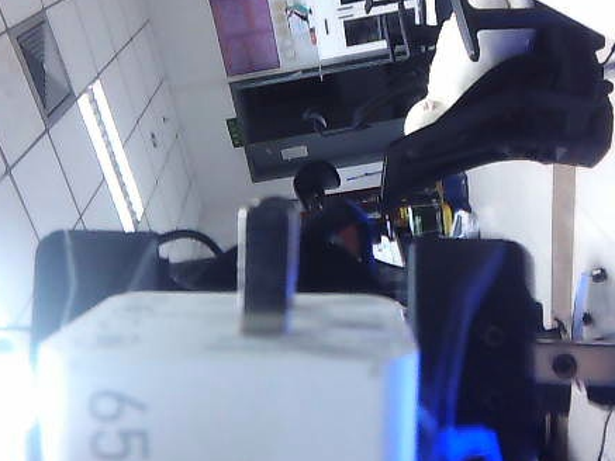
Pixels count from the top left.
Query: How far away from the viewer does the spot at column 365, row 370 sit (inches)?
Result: 3.1 inches
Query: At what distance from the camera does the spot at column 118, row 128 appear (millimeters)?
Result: 5237 millimeters
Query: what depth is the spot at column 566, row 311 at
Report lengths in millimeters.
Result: 3690 millimeters
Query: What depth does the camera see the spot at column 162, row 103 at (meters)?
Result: 6.366 meters
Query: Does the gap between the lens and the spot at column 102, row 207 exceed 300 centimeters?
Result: Yes
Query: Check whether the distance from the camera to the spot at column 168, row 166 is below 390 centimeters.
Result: No
